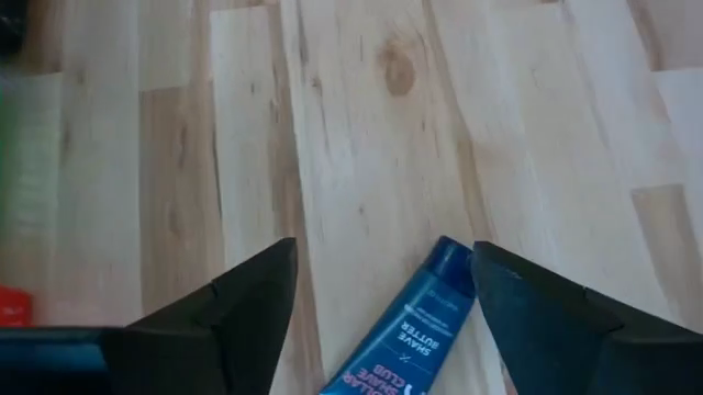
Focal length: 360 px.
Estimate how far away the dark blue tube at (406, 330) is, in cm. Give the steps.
Actual span ≈ 3.4 cm
Edges: (384, 314), (444, 360)
Span in the image = √((444 - 384)² + (360 - 314)²) = 76 px
Distance from the camera = focal length × actual span / span in the image = 360 × 3.4 / 76 = 16.1 cm
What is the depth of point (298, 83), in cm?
21.0
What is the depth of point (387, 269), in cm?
18.8
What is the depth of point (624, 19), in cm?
22.7
